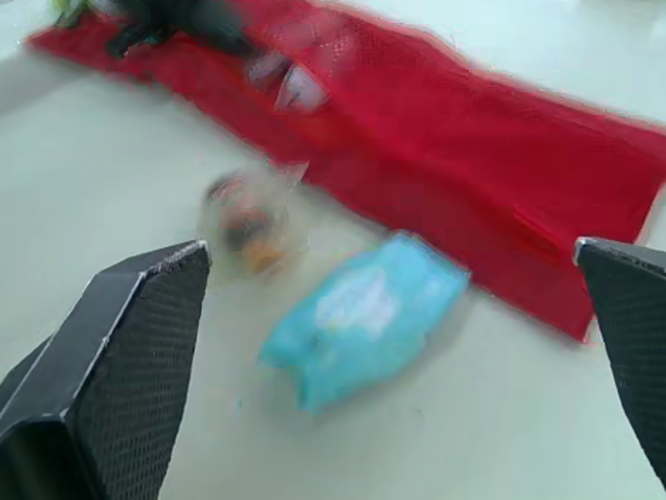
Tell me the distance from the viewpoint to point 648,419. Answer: 0.081 m
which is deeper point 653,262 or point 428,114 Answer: point 428,114
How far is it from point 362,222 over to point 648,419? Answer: 0.241 m
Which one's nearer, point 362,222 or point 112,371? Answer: point 112,371
